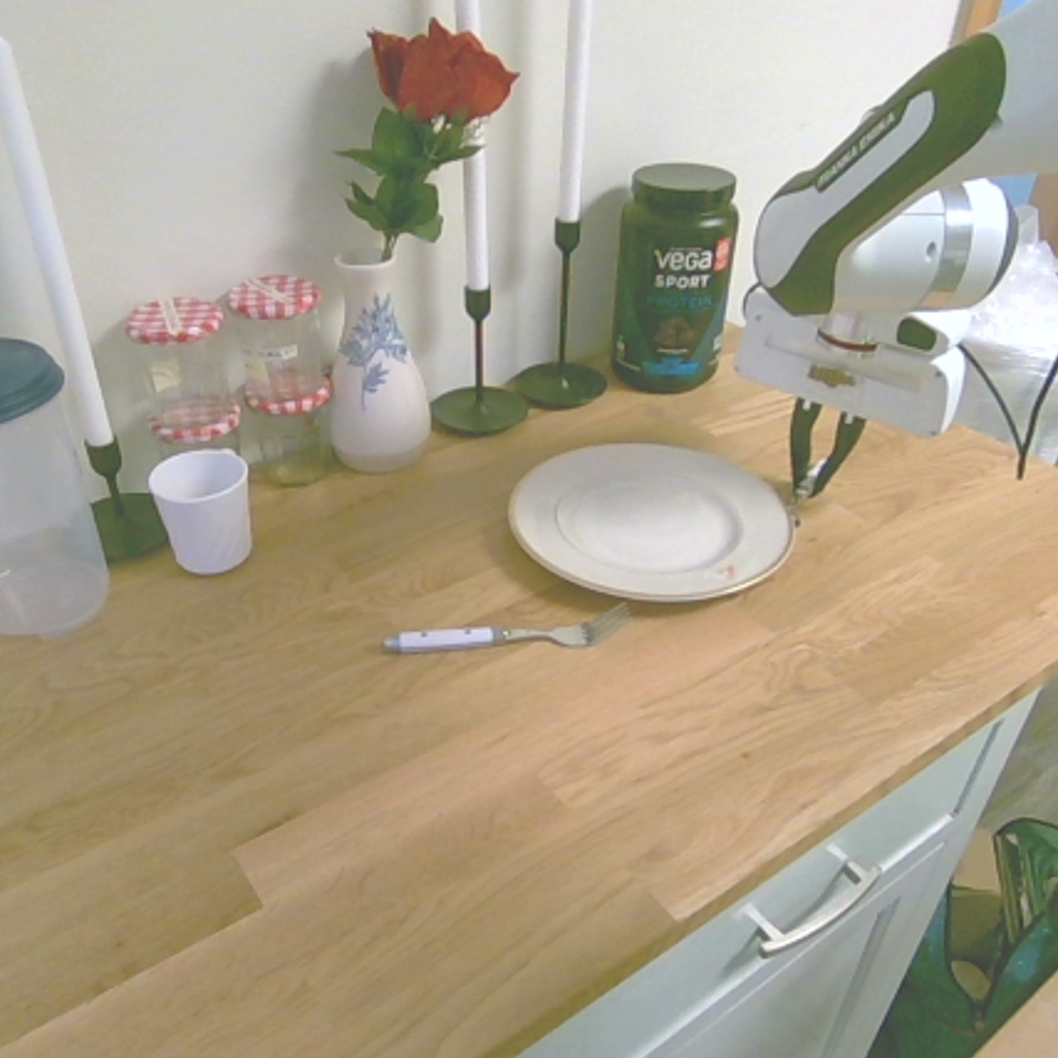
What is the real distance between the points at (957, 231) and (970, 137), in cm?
16.1
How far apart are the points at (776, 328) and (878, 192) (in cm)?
29.4
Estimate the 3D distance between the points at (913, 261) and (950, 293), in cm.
4.3
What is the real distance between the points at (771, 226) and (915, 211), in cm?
9.5
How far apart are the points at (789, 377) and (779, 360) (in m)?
0.02
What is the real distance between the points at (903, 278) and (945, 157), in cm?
15.0
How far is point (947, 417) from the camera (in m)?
0.81
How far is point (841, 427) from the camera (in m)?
0.89
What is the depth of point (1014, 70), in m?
0.50
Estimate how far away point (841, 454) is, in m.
0.90
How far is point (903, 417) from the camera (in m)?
0.84
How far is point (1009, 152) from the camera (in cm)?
51.8
